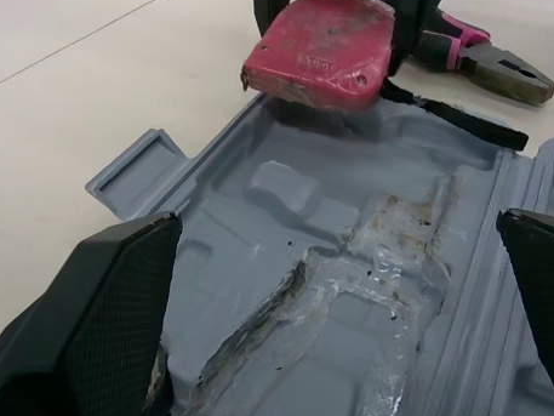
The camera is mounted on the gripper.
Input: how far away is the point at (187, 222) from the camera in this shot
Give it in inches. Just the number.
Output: 7.3
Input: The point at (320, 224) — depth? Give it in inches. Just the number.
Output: 7.1
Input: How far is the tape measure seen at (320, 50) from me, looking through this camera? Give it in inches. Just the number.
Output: 7.9
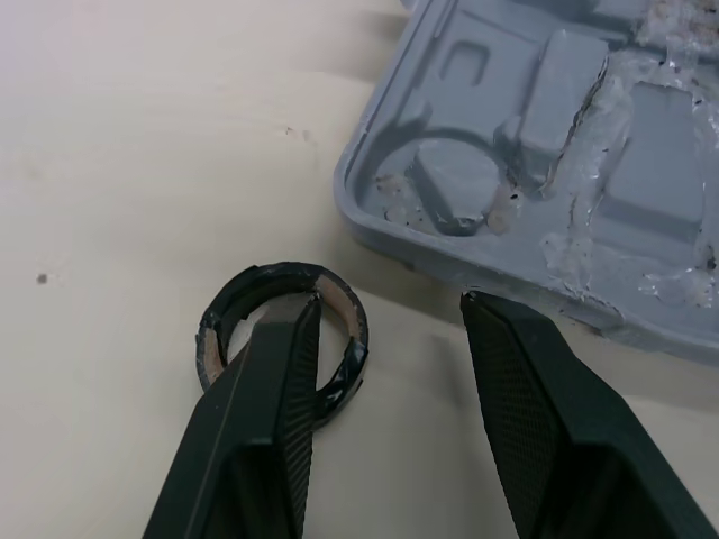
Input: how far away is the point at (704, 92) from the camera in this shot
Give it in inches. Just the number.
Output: 5.4
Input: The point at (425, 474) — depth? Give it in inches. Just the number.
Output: 3.7
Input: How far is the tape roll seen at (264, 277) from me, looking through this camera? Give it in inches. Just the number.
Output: 4.2
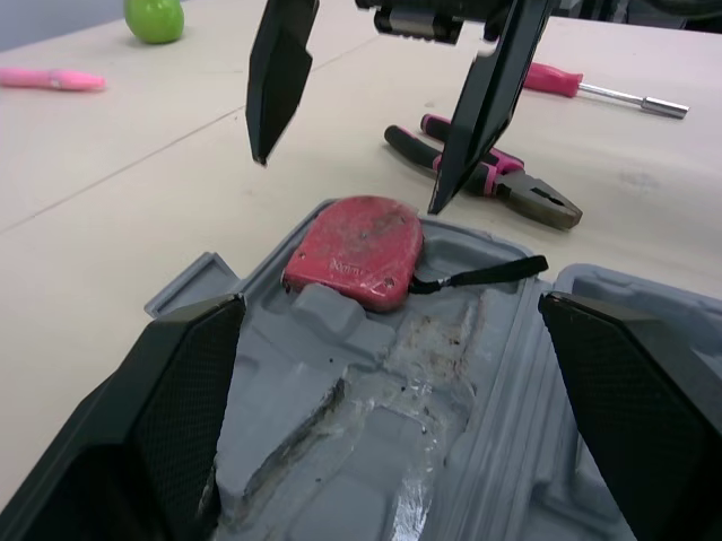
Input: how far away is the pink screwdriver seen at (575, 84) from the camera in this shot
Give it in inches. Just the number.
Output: 15.6
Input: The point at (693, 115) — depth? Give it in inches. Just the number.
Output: 14.3
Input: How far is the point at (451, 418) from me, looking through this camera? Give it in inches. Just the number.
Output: 6.3
